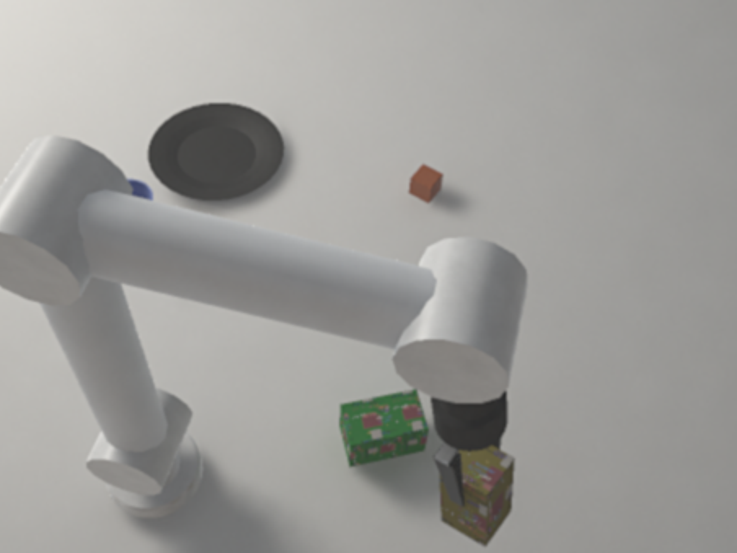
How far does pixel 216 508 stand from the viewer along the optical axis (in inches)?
50.52

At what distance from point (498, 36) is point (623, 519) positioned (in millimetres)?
1135

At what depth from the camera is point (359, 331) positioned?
2.585 ft

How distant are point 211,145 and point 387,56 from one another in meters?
0.459

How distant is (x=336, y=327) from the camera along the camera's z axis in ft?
2.587

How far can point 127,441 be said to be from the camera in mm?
1119

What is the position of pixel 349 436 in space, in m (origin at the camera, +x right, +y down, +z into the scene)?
(-0.028, 0.240, 1.273)

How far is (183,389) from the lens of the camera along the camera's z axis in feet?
4.590

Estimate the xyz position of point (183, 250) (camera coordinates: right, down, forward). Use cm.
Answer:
(-16.7, -2.3, 77.4)

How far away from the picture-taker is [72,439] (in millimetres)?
1340

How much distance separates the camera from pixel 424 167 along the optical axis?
1.645 m

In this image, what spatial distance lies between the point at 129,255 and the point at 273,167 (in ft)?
3.008

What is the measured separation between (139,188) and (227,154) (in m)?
0.230

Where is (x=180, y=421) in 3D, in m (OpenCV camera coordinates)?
(-0.266, 0.205, 1.206)

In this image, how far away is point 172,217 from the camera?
786 mm

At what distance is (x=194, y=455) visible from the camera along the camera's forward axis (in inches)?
50.95
